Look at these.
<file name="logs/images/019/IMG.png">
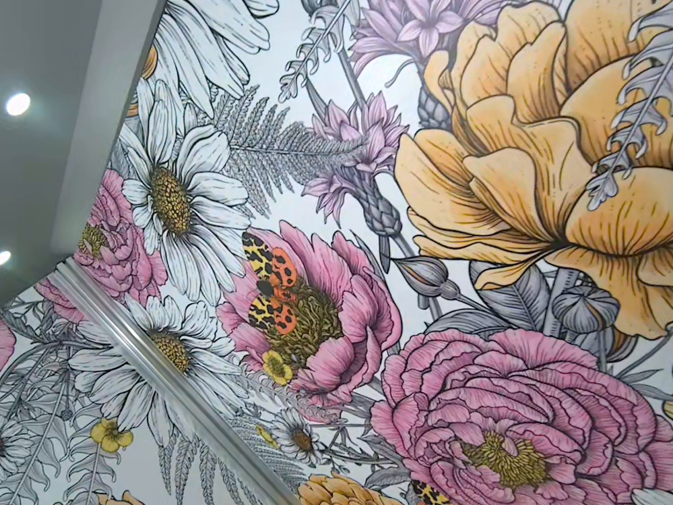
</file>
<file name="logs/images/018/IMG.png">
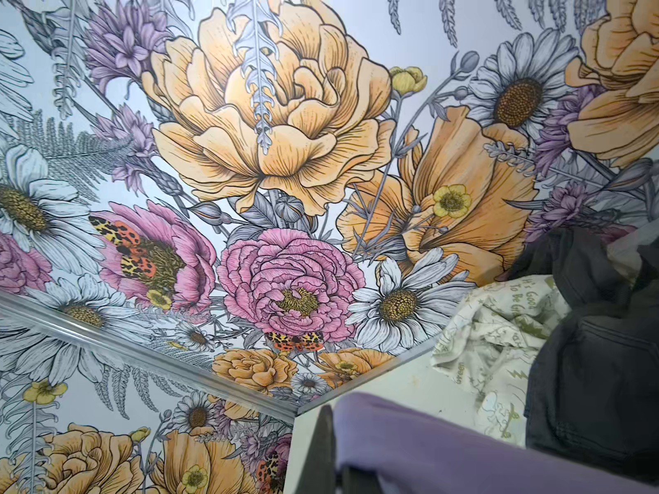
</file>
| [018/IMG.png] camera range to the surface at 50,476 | 23 inches |
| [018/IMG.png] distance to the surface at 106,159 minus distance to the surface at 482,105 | 4 inches |
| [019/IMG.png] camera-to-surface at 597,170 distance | 16 inches |
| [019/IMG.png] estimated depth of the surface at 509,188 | 17 inches |
